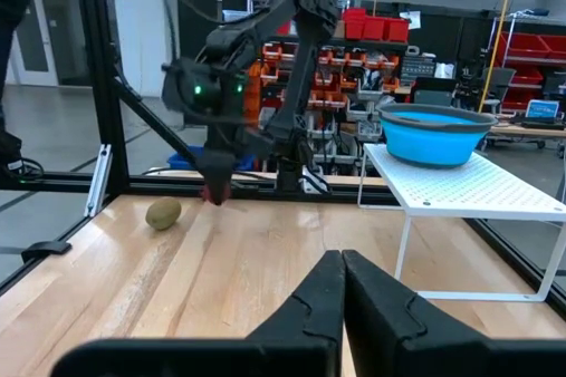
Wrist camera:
Compute the depth of the white perforated stand in camera coordinates. A rough figure will do.
500mm
How far apart, point to point, are the white perforated stand near column 470, row 191 and the kiwi near column 164, row 210? A rough figure will do.
491mm
Width of the kiwi near column 164, row 210 greater than 31mm? Answer yes or no.
Yes
Give me the depth of the kiwi near column 164, row 210. A rough figure will do.
625mm
